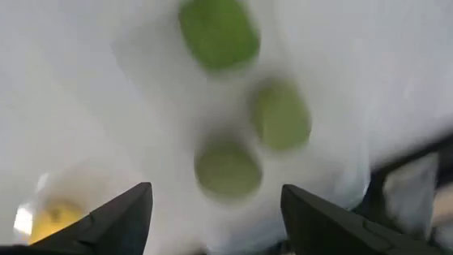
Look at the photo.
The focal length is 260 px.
To extend this photo's scene beyond the yellow fruit at (61, 213), continuing away from the gripper, should I add canvas on the right or left edge?
left
If the robot finishes with the green oval fruit at (228, 173) and moves on to the yellow fruit at (61, 213), is its sideways motion in the image to the left or right?
left
